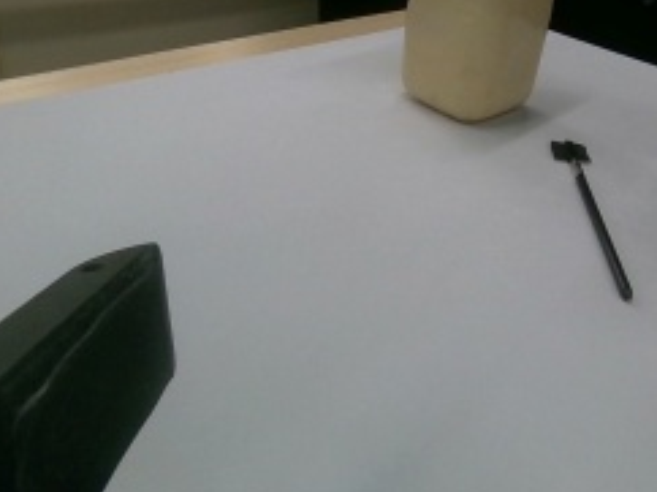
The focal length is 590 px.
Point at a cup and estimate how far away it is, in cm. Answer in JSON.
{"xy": [479, 25], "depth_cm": 38.2}
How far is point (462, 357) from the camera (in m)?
0.241
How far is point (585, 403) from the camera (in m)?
0.227
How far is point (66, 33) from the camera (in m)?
1.393
